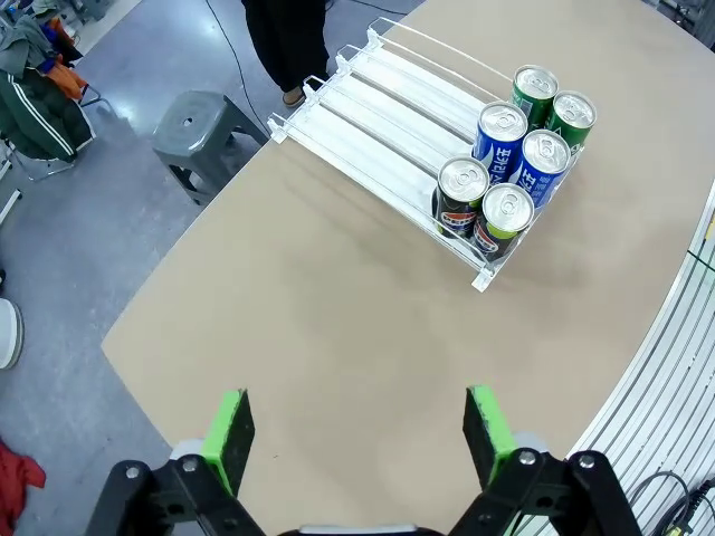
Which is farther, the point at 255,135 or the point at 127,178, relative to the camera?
the point at 127,178

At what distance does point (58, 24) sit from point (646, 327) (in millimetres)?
2594

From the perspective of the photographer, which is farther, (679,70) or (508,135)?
(679,70)

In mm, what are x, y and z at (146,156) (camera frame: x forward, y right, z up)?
(1753, -1059, 566)

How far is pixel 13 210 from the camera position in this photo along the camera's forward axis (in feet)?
6.15

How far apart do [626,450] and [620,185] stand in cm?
41.8

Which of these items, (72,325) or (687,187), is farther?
(72,325)

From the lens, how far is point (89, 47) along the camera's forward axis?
7.317ft

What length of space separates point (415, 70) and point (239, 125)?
922 millimetres

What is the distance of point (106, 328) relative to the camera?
5.016ft

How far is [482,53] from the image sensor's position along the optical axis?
56.8 centimetres

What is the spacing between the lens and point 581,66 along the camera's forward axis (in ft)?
1.77

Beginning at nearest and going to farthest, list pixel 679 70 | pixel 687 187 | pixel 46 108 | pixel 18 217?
pixel 687 187 < pixel 679 70 < pixel 46 108 < pixel 18 217

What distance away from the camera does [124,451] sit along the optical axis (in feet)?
4.48

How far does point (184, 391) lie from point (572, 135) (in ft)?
1.91

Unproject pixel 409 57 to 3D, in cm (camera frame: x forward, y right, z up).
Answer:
(58.4, 8.1, 34.5)

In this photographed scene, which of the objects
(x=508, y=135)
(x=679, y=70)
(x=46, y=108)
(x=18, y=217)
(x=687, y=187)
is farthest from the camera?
(x=18, y=217)

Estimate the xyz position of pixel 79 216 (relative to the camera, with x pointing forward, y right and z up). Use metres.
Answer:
(1.731, -1.462, 0.285)

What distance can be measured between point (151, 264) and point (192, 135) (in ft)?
2.20

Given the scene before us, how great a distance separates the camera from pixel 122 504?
0.07m

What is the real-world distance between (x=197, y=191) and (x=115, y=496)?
1645 mm

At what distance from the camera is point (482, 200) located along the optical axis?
1.275ft

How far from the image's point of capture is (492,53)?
56.6 centimetres
